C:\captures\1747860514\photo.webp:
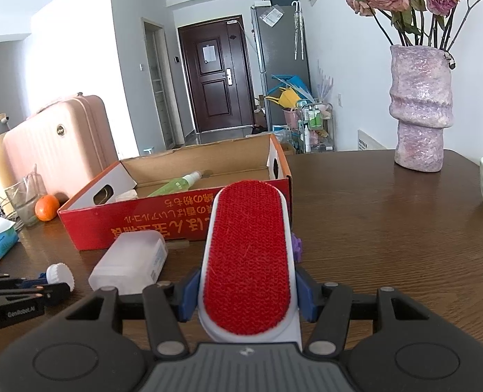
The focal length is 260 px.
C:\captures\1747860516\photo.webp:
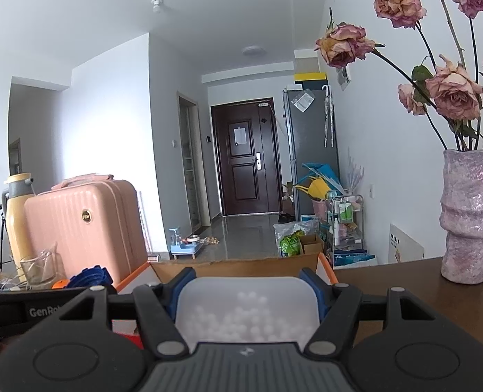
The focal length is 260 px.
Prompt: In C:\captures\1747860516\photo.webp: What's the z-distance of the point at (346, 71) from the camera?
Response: The depth is 181.1 centimeters.

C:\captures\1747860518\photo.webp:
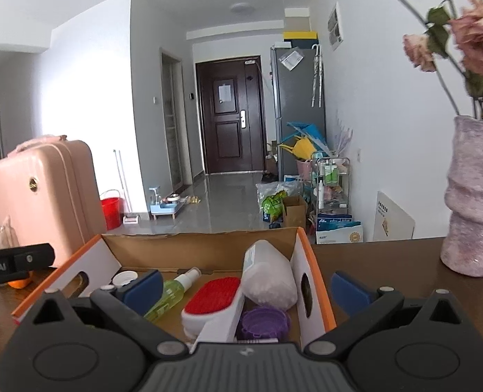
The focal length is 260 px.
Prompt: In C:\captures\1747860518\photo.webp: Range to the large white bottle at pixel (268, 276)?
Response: Roughly 27.9 centimeters from the viewpoint.

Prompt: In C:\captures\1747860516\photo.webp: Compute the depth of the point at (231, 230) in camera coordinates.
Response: Roughly 397.1 centimeters from the viewpoint.

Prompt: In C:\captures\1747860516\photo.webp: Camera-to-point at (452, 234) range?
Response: Maybe 34.7 centimeters.

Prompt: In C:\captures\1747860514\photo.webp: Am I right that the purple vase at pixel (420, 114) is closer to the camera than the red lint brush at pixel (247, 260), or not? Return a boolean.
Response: False

